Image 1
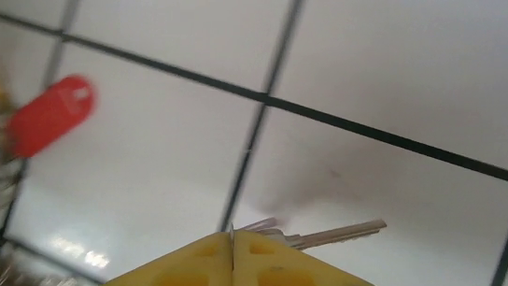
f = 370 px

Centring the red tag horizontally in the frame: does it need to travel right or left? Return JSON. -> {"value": "right"}
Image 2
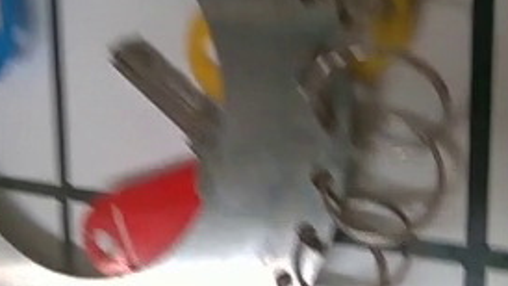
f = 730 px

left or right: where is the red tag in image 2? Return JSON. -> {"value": "left"}
